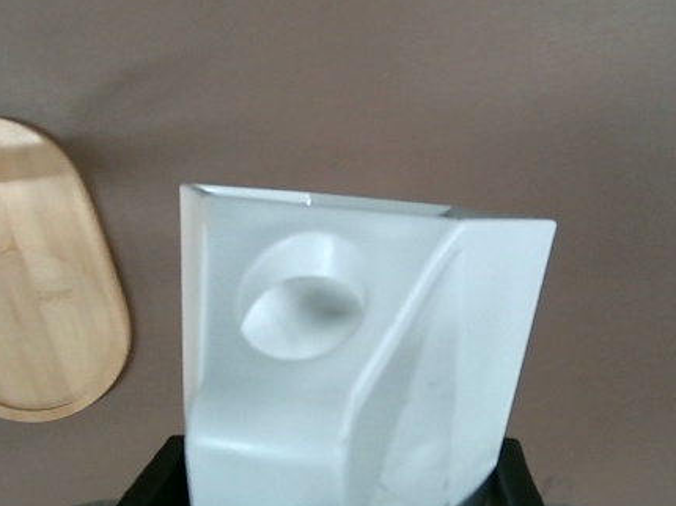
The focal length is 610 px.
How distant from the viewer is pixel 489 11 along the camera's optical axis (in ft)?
1.372

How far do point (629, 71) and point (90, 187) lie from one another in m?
0.394

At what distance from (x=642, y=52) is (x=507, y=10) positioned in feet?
0.350

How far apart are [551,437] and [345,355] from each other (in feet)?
1.447

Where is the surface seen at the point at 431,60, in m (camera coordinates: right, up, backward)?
(0.066, 0.135, -0.423)

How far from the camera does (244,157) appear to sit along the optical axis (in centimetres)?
43.2

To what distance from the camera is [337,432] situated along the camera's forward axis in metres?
0.103

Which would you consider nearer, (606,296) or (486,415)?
(486,415)

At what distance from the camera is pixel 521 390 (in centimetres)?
48.0

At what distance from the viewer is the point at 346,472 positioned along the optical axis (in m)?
0.104

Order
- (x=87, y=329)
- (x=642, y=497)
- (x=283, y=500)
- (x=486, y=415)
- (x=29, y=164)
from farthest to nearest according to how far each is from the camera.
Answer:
1. (x=642, y=497)
2. (x=87, y=329)
3. (x=29, y=164)
4. (x=486, y=415)
5. (x=283, y=500)

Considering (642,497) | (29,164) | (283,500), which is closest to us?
(283,500)

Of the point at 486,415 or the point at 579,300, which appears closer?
the point at 486,415

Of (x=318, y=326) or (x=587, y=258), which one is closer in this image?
(x=318, y=326)

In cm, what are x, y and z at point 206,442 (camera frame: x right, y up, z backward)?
(-2.2, -3.2, -10.5)

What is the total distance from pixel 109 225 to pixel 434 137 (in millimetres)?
238

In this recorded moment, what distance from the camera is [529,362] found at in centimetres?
47.5

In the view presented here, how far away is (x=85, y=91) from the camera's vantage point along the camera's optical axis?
1.372ft

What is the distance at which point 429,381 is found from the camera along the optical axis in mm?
117

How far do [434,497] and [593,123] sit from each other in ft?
1.257

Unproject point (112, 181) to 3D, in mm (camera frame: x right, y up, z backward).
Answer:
(-155, 49, -432)

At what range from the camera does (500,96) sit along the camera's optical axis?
0.431 meters

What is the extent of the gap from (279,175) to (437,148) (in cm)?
11.5
